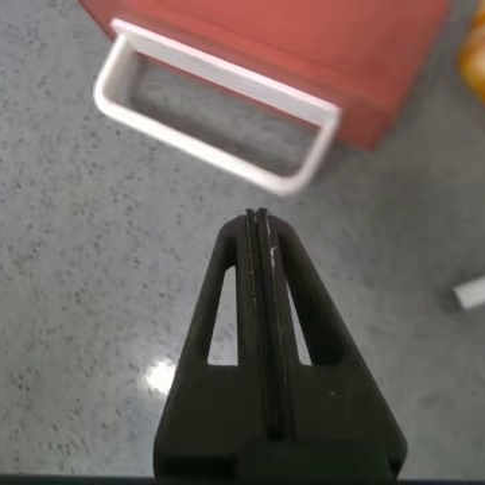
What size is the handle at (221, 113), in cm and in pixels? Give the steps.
Actual size: about 14.9 cm
Endpoints: (104, 64), (322, 156)
Size in pixels = sqrt((322 - 104)^2 + (156 - 64)^2) = 237 px
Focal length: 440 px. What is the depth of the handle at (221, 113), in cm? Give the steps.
Distance = focal length * actual size / size in pixels = 440 * 14.9 / 237 = 27.7 cm
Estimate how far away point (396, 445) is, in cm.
6.7
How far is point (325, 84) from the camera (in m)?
0.21
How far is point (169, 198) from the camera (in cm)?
30.8
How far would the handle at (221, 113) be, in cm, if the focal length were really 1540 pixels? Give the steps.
Distance = focal length * actual size / size in pixels = 1540 * 14.9 / 237 = 96.8 cm
